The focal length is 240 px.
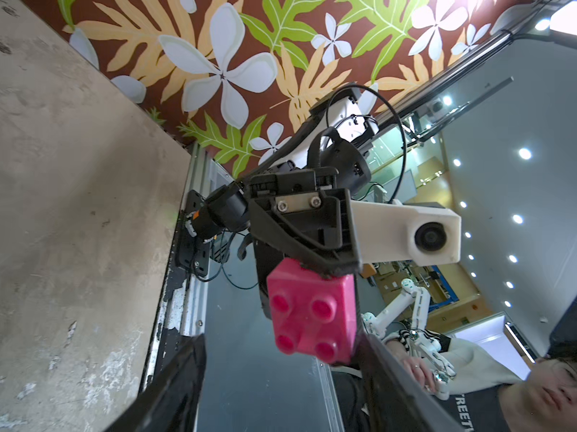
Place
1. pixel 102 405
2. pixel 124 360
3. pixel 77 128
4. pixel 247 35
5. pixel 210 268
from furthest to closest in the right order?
pixel 247 35 → pixel 210 268 → pixel 77 128 → pixel 124 360 → pixel 102 405

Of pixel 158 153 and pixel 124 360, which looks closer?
pixel 124 360

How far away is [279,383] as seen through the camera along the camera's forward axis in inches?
20.74

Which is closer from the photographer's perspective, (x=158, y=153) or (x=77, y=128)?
(x=77, y=128)

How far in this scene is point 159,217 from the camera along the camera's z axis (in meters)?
0.462

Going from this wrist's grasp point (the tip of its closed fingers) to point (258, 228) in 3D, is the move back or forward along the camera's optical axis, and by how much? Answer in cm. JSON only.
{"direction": "forward", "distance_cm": 4.2}

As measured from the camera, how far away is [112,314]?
0.316 meters

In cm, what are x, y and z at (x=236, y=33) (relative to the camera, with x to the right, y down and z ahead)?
(-12.0, -39.2, 54.7)

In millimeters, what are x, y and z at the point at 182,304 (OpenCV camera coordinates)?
(-182, 141, 415)

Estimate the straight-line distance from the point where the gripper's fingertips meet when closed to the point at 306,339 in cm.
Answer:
0.9

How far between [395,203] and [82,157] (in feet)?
1.512

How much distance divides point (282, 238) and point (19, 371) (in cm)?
30.1

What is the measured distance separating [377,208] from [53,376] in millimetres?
348

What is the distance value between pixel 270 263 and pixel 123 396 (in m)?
0.279

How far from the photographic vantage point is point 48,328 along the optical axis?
0.257m

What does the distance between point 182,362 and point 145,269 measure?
369 millimetres

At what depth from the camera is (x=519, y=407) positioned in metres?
0.652

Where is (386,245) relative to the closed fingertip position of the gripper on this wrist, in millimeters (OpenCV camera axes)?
(72, -29, 82)

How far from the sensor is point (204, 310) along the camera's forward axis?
446 millimetres

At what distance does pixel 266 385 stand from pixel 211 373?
0.490 ft

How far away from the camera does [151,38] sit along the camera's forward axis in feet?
1.763

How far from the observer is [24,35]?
1.287 ft

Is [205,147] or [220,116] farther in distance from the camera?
[205,147]

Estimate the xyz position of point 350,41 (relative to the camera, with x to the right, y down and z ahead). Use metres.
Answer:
(0.151, -0.400, 0.586)

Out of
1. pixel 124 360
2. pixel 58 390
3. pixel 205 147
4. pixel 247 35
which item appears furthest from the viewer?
pixel 205 147

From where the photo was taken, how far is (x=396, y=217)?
0.567ft

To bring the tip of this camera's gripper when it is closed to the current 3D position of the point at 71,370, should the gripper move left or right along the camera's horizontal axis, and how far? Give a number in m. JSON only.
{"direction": "left", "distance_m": 0.230}
